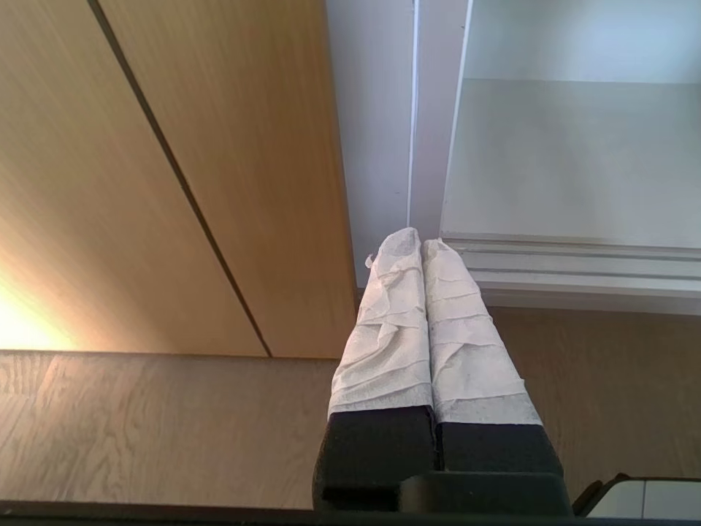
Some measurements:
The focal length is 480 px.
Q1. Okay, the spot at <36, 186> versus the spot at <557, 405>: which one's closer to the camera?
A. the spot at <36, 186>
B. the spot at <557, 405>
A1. A

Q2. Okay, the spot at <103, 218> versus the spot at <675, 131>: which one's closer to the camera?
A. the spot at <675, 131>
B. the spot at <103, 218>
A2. B

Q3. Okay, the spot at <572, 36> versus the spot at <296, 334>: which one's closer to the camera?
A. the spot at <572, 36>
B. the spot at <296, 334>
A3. B

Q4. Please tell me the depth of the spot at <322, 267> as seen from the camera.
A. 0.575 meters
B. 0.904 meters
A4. A

